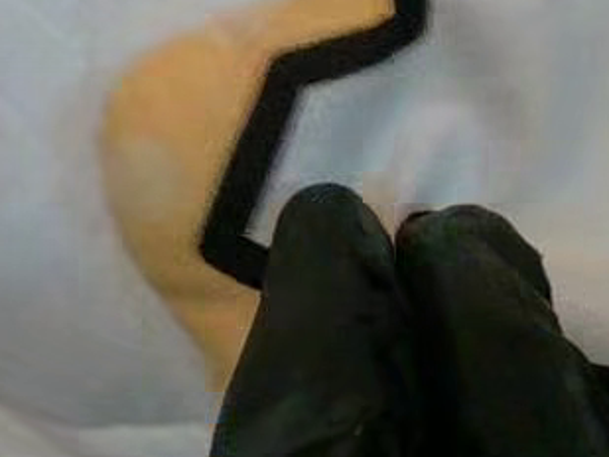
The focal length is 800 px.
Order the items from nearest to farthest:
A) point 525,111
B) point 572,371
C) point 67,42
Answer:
point 572,371 < point 525,111 < point 67,42

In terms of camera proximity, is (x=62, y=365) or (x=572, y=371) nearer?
(x=572, y=371)

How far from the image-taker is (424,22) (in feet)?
0.332

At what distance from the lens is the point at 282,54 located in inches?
4.03

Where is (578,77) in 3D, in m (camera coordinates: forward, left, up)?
(0.101, -0.035, 0.019)

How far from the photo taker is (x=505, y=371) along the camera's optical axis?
67 mm

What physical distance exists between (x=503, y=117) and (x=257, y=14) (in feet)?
0.114

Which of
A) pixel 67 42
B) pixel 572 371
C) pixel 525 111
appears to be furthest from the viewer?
pixel 67 42

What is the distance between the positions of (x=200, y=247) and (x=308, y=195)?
0.027 metres

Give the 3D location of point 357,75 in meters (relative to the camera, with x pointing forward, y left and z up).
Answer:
(0.102, -0.007, 0.020)

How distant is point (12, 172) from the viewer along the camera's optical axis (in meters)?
0.107

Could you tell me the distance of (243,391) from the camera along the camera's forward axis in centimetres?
6.4

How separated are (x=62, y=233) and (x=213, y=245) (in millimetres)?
20

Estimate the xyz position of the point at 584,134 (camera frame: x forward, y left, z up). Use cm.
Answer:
(10.2, -3.6, 1.2)

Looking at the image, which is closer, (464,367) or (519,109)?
(464,367)

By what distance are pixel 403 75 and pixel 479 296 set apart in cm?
4.2

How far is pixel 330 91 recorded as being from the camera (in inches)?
4.04

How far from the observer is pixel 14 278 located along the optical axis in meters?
0.113

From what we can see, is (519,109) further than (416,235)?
Yes

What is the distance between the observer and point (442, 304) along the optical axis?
0.073m

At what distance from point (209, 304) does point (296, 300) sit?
0.145 feet

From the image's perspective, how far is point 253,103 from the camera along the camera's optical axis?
10.3cm

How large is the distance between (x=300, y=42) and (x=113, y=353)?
5.0 centimetres
